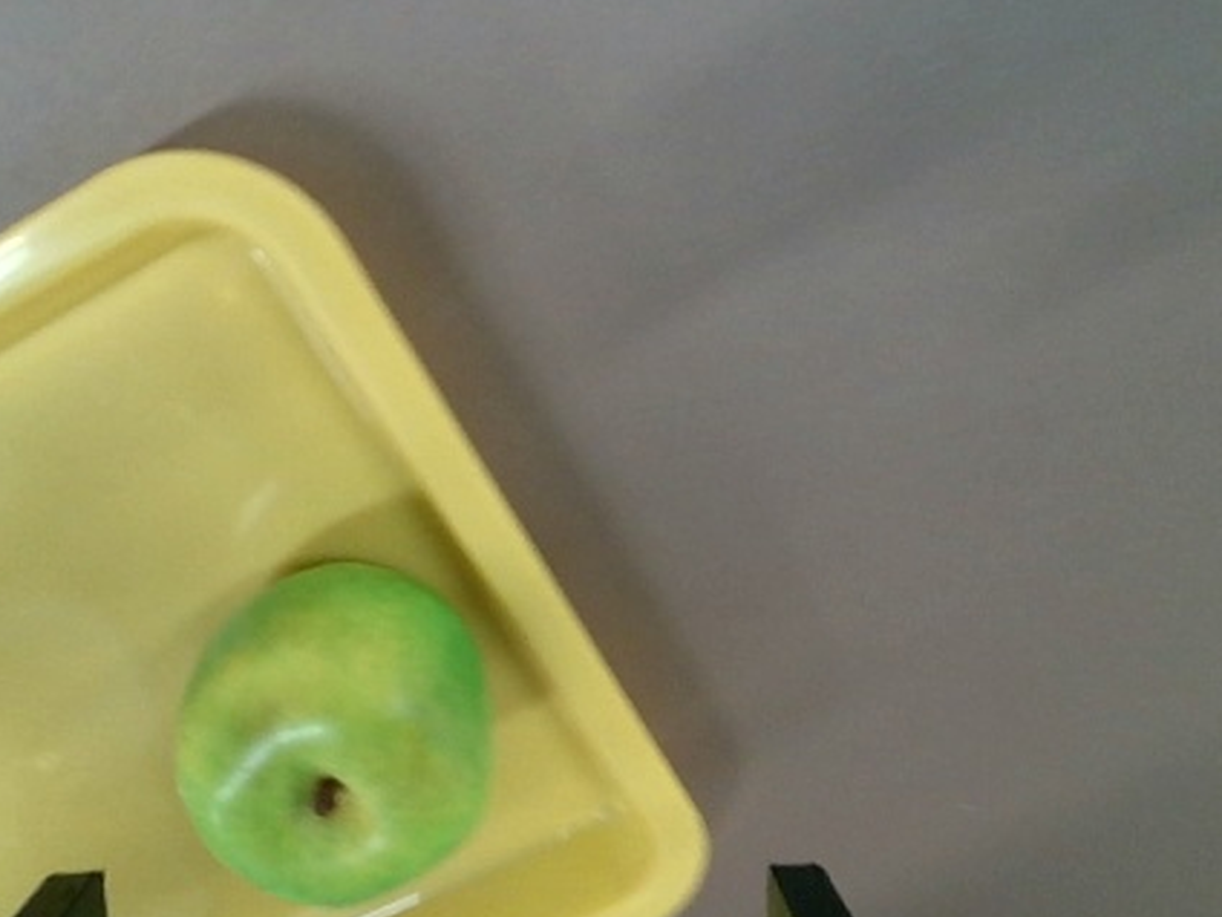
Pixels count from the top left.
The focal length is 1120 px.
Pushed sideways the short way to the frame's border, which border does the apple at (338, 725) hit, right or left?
Left
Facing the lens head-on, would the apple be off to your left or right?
Right
